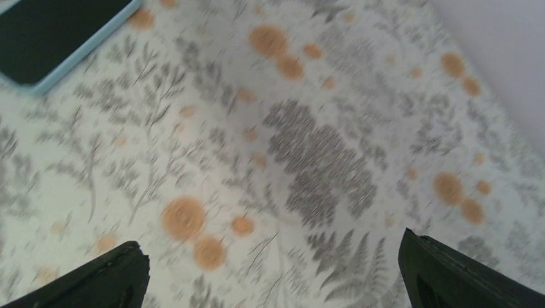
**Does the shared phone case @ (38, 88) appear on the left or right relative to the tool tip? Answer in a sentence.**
To line up with the shared phone case @ (38, 88), the gripper must shift left.

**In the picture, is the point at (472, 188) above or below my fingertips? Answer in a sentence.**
In the picture, the point at (472, 188) is above the fingertips.

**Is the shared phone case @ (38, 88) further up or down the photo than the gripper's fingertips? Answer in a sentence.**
In the photo, the shared phone case @ (38, 88) appears further up.

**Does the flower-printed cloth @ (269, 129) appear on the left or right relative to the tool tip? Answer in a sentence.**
To line up with the flower-printed cloth @ (269, 129), the gripper must shift left.

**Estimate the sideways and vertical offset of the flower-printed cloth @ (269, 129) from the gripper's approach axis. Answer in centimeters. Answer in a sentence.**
The in-plane displacement from the gripper axis to the flower-printed cloth @ (269, 129) amounts to 1.2 centimeters left and 3.0 centimeters down.

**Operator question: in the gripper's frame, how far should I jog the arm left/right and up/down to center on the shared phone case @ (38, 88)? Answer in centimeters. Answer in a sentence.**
The alignment correction needed for the shared phone case @ (38, 88) in the gripper's frame is 22.0 centimeters left and 2.1 centimeters up.

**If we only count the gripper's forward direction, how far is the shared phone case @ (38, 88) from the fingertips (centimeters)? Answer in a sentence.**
Depth-wise, along the approach, the shared phone case @ (38, 88) lies in front of the fingers by 17.3 centimeters.

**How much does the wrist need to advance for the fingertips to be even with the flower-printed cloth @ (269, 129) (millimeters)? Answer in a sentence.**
Moving straight along its axis, the tool tip reaches the level of the flower-printed cloth @ (269, 129) after 210 millimeters.

